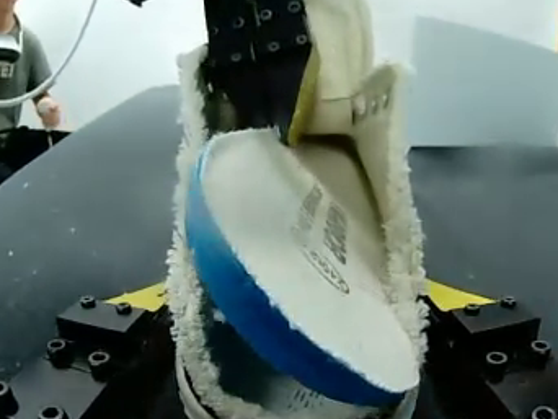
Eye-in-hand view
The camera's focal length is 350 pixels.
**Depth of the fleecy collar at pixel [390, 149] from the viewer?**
Maybe 11 cm.

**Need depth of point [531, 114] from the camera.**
Somewhere near 35 cm.

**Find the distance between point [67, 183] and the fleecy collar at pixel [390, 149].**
Just about 25 cm.

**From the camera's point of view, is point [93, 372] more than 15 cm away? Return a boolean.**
False

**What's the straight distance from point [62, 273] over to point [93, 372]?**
Roughly 11 cm in a straight line.

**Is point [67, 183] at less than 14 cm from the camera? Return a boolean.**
False

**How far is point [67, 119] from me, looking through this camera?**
Estimated at 134 cm.

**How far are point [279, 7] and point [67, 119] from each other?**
Looks like 159 cm.

